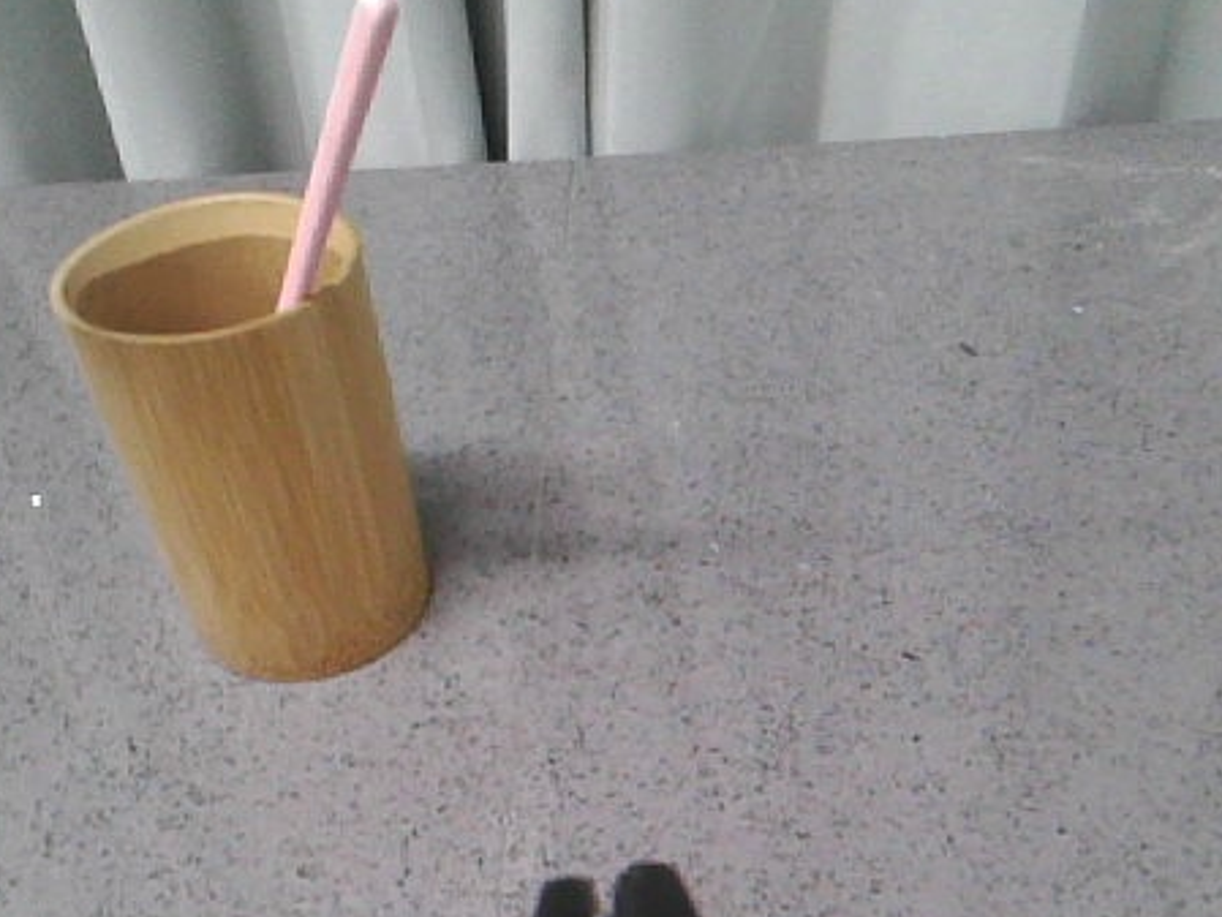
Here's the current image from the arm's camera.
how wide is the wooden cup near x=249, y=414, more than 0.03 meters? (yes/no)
Yes.
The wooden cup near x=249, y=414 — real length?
It comes to about 0.145 meters.
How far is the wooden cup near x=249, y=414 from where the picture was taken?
That's 0.352 meters.
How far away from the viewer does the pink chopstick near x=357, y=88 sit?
Somewhere near 0.291 meters.
